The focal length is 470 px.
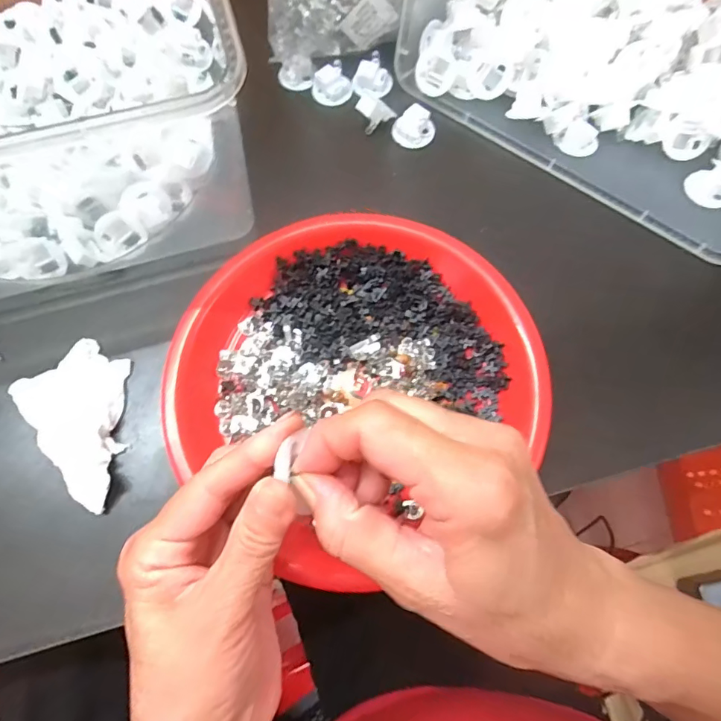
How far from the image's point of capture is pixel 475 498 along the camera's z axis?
5.68 inches

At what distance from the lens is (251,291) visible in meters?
0.324

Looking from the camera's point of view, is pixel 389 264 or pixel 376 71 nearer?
pixel 389 264

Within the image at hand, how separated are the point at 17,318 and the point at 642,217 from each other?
1.511ft

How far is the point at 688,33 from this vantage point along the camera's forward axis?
0.351 m

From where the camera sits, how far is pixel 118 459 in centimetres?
30.0

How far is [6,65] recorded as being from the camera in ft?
1.187

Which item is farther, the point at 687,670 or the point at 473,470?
the point at 687,670

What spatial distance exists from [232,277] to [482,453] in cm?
22.8

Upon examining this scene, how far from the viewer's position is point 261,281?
1.066 ft

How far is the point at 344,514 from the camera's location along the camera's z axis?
6.67 inches

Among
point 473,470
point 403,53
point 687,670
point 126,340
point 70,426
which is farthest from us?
point 403,53

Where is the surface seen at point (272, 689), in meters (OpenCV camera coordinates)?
(-0.037, 0.137, 0.196)

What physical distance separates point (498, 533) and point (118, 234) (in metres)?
0.323

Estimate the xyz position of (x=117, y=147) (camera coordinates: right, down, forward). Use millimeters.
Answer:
(-173, -152, 334)

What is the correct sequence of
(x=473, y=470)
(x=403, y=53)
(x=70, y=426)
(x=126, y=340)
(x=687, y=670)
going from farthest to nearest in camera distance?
(x=403, y=53), (x=126, y=340), (x=70, y=426), (x=687, y=670), (x=473, y=470)

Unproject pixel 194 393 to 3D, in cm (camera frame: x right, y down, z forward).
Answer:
(-10.6, 2.1, 29.8)

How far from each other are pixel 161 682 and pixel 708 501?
1.030 metres

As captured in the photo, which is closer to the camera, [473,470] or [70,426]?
[473,470]

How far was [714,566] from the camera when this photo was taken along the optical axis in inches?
25.50

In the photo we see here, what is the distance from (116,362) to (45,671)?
0.202 metres

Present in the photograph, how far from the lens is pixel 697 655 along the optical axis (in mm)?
182

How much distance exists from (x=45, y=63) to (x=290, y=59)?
7.36 inches
